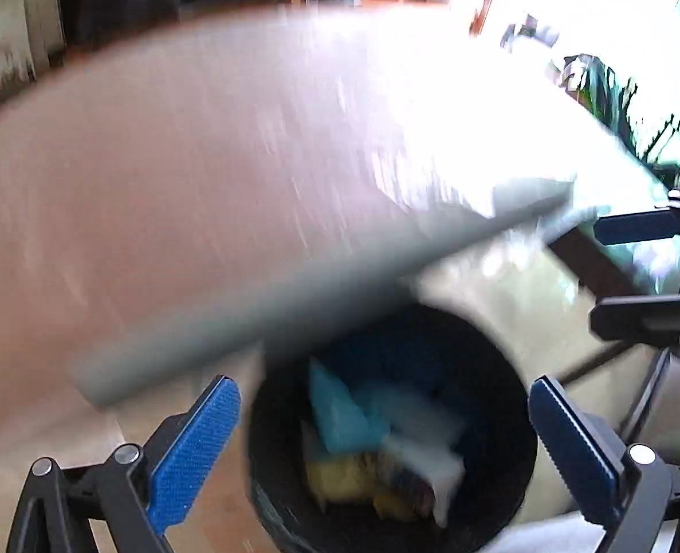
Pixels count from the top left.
the point at (452, 430) camera range	31 centimetres.
the point at (568, 425) depth estimate	8 centimetres.
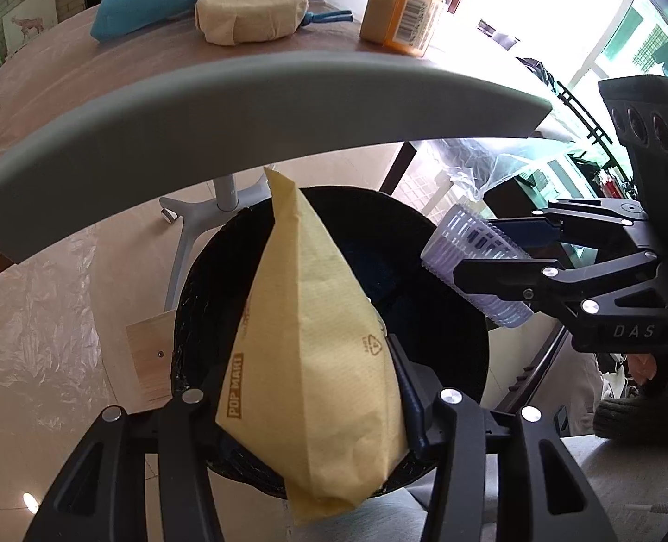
the point at (167, 474) camera range	4 centimetres.
the point at (540, 298) depth estimate	10 centimetres.
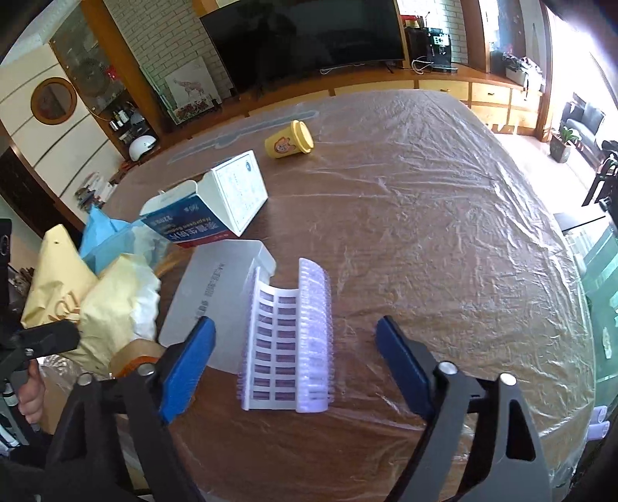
the point at (225, 121) camera range	137 centimetres.
the point at (214, 225) depth estimate	13 centimetres.
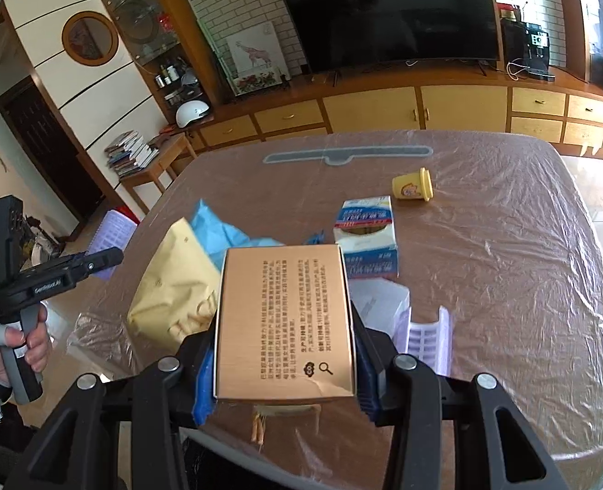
the point at (446, 347) camera range	18 centimetres.
the point at (499, 342) depth estimate	17 centimetres.
